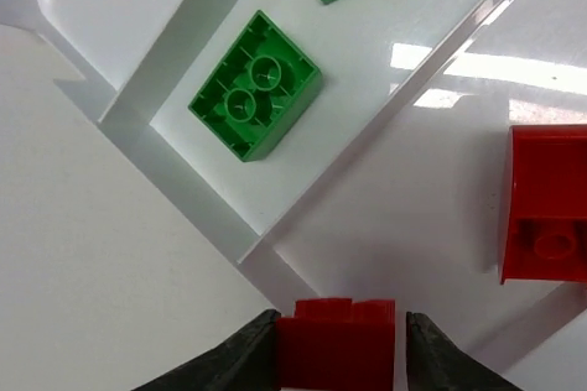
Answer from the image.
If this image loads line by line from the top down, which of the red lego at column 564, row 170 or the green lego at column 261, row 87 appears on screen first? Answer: The green lego.
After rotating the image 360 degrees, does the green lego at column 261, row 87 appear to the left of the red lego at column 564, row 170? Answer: Yes.
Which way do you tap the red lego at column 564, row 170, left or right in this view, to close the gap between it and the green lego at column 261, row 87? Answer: Left.
